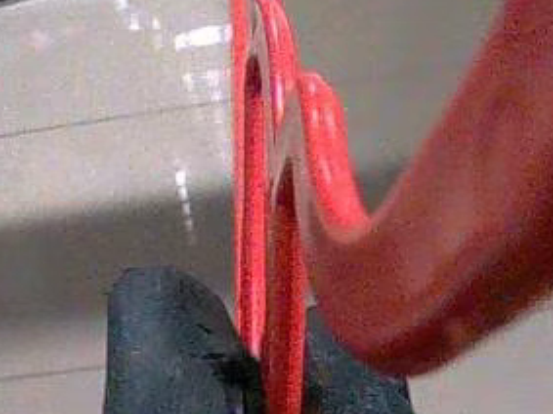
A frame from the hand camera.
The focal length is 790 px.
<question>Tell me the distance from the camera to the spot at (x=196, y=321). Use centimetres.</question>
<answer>Its depth is about 7.9 centimeters.</answer>
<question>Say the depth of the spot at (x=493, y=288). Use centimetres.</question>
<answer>Depth: 5.9 centimeters.</answer>
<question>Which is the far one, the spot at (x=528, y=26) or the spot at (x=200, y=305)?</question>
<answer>The spot at (x=200, y=305) is more distant.</answer>
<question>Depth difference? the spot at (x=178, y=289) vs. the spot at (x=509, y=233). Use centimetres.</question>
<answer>The gap is 3.0 centimeters.</answer>
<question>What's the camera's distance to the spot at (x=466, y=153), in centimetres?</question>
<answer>Maybe 6.0 centimeters.</answer>
